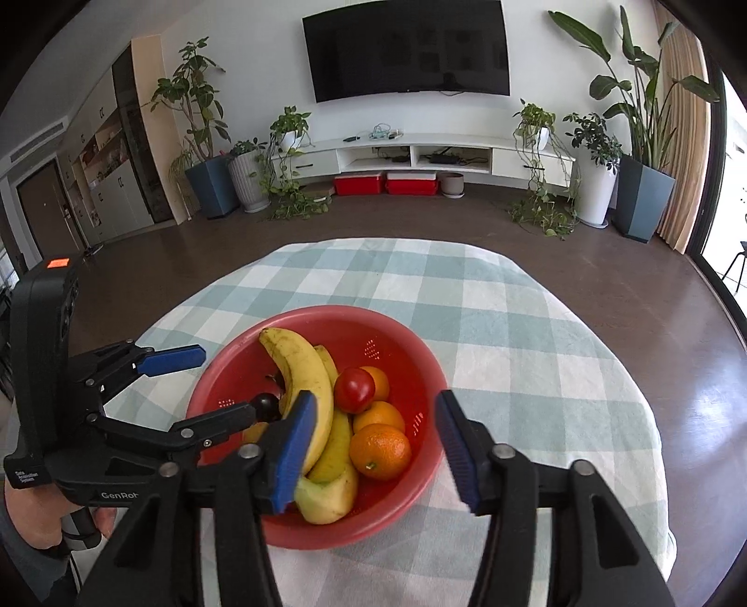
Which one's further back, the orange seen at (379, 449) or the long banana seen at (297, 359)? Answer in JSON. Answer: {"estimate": "long banana"}
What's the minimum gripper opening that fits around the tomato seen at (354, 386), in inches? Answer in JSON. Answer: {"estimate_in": 1.1}
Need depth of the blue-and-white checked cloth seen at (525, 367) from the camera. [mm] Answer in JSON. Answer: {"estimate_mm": 246}
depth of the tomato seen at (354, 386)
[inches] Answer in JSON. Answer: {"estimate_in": 7.5}
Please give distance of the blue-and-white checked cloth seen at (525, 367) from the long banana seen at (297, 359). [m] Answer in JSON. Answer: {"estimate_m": 0.206}
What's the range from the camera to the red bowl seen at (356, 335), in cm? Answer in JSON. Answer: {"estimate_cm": 24.9}
